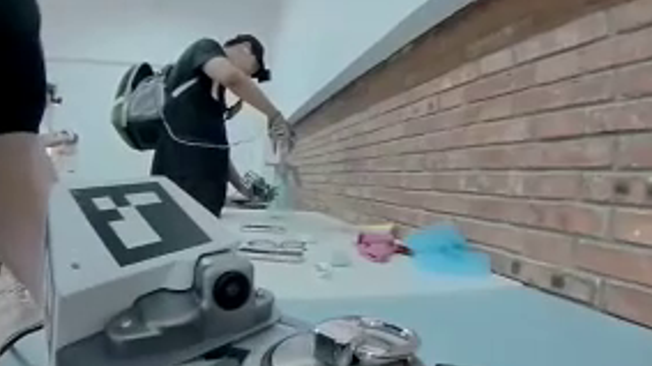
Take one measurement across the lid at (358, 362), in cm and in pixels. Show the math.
Actual size ~ 4.0 cm
Edge pixels: (263, 362), (411, 362)
Size in the image = 411 - 263 = 148 px
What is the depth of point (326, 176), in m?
2.052
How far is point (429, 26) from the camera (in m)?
0.915
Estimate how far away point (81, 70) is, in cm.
311.0
